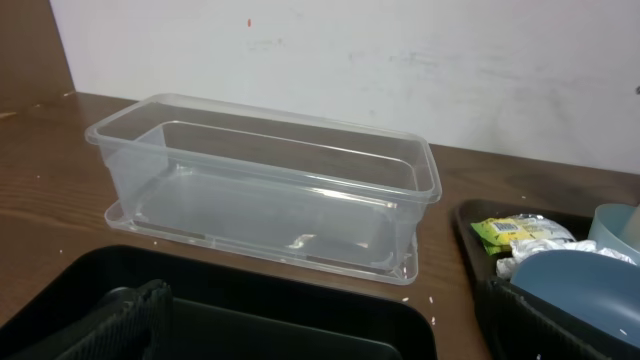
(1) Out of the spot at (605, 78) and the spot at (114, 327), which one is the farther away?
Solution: spot at (605, 78)
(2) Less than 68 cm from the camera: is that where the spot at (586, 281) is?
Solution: Yes
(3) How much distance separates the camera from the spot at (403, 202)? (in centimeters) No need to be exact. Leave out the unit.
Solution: 27
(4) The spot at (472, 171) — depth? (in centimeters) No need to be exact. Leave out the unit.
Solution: 54
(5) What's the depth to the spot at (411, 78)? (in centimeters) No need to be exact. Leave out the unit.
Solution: 55
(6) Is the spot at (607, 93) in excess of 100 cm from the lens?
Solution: No
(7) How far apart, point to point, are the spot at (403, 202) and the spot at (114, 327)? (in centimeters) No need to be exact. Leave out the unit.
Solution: 23
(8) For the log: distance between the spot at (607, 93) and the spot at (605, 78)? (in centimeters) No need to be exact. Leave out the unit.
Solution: 3
